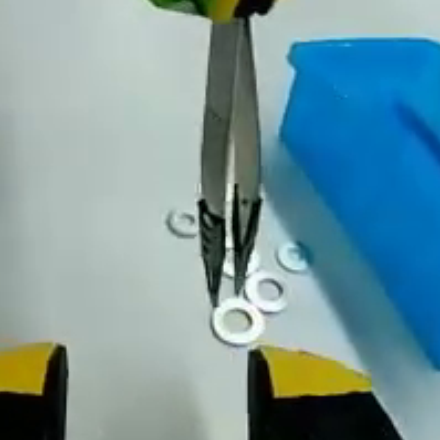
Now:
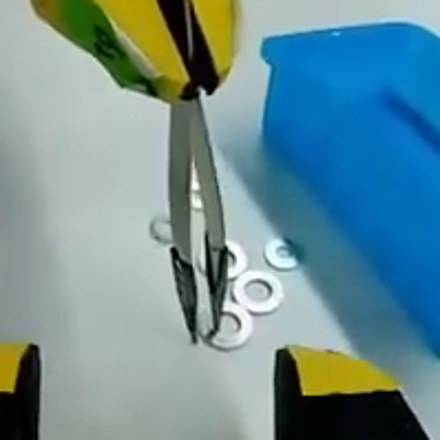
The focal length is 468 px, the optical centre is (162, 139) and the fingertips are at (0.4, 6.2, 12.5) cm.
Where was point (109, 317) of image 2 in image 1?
[116, 313]
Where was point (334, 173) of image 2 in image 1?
[348, 182]
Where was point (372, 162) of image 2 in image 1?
[391, 174]
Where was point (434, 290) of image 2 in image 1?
[435, 303]
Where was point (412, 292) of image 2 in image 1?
[414, 304]
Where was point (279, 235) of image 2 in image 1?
[292, 238]
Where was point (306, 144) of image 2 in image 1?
[322, 152]
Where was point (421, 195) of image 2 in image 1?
[428, 210]
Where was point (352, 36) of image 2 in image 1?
[372, 48]
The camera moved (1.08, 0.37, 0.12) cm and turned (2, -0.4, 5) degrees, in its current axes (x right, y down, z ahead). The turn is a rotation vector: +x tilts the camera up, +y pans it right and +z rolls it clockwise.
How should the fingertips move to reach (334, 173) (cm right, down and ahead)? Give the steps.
Match in image 1: (348, 182)
Lens distortion: too large to triangulate
Estimated depth ≈ 19.3 cm
Right of the camera ≈ 7.5 cm
Down from the camera ≈ 1.5 cm
Offset = (right, down, depth) - fingertips = (7.5, 1.5, 19.3) - (0.4, 6.2, 12.5) = (7.1, -4.7, 6.8) cm
Is that point where the fingertips would close? no
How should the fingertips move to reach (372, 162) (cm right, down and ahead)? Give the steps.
Match in image 1: (391, 174)
Lens distortion: too large to triangulate
Estimated depth ≈ 16.7 cm
Right of the camera ≈ 8.1 cm
Down from the camera ≈ 0.9 cm
Offset = (right, down, depth) - fingertips = (8.1, 0.9, 16.7) - (0.4, 6.2, 12.5) = (7.7, -5.3, 4.2) cm
Is that point where the fingertips would close? no
